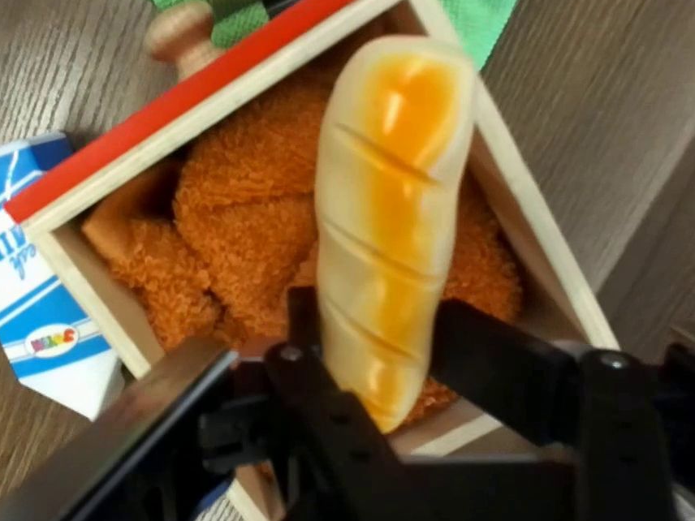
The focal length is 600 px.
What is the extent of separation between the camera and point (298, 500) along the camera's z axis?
0.263ft

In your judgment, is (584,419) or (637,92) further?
(637,92)

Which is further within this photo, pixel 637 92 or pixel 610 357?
pixel 637 92

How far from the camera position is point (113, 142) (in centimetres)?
14.7

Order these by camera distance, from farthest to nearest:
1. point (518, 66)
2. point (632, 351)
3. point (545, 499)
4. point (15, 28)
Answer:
point (632, 351)
point (518, 66)
point (15, 28)
point (545, 499)

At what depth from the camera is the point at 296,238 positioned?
17.1 centimetres

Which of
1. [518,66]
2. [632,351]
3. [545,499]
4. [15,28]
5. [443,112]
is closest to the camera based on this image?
[545,499]

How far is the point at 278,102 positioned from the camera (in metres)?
0.164

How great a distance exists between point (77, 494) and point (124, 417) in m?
0.019

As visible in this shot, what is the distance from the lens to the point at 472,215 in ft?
0.609

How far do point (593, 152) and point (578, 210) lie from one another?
0.077ft

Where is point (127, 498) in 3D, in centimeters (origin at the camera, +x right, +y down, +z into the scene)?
(-3.5, 3.8, 9.1)

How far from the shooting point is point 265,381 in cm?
11.1

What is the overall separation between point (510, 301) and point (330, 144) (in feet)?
0.289

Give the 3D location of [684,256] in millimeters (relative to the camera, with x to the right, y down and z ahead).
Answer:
(138, -2, 264)

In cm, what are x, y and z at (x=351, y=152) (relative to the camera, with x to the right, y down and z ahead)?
(0.1, -2.4, 13.3)

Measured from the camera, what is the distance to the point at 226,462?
3.94 inches

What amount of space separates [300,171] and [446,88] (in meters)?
0.052

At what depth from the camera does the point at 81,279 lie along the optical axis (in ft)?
0.493

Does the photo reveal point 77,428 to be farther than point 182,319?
No

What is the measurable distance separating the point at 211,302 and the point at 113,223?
0.037m

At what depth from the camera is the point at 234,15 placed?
20.5cm
